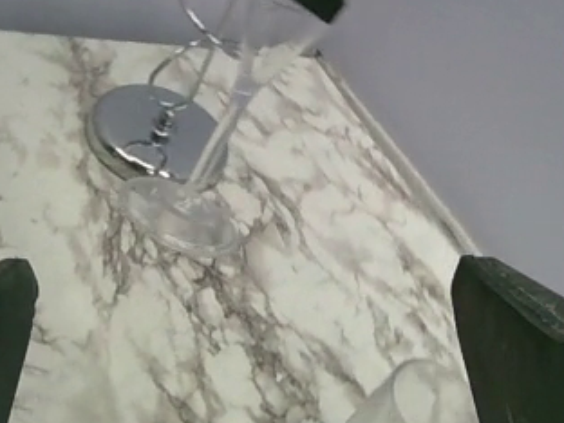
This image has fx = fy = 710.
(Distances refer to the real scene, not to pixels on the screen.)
1. Say how far the point at (x=47, y=85) is from the point at (x=13, y=91).
3.9 centimeters
2. How far apart, point to point, are the point at (x=394, y=226) and the point at (x=208, y=385)?
33.0 centimeters
3. How far is the point at (x=422, y=76) from the point at (x=174, y=154)?
36.6 centimeters
4. what is distance of the point at (x=394, y=226) to the camera
80.1 centimeters
5. Depth reading at the point at (x=422, y=76)?
90.0 centimeters
